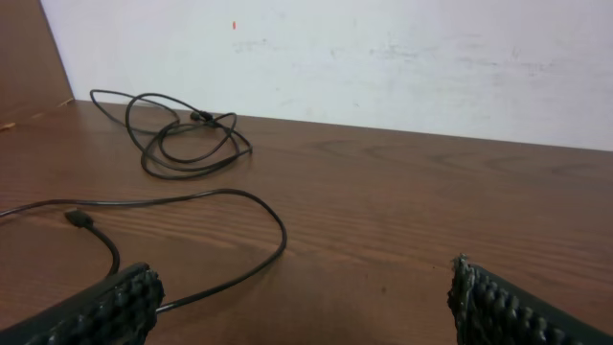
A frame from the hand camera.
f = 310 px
- point (249, 156) depth from viewpoint (centimeters): 48.6
- point (7, 110) depth from viewpoint (centimeters): 51.5
- point (238, 98) depth from viewpoint (centimeters): 60.9
- point (563, 22) depth from viewpoint (centimeters): 49.2
- point (563, 273) depth from viewpoint (centimeters): 32.0
- point (415, 178) depth from viewpoint (centimeters): 46.2
- point (7, 110) / point (249, 156) distance (centimeters): 42.0
- range to point (357, 156) (centimeters): 50.6
